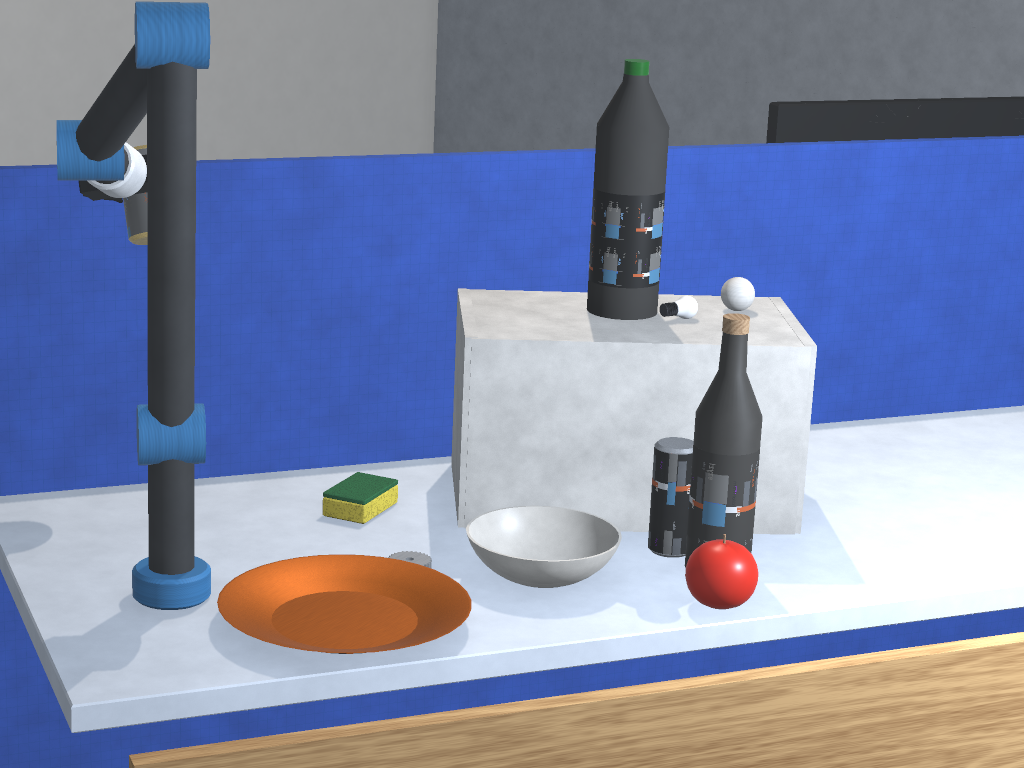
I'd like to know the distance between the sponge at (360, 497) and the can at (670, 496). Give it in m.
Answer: 0.38 m
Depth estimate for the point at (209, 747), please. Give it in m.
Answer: 1.68 m
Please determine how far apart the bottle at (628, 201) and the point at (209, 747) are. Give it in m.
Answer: 1.03 m
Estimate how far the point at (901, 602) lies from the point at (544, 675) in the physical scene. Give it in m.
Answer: 0.82 m
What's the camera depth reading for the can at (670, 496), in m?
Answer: 2.39 m
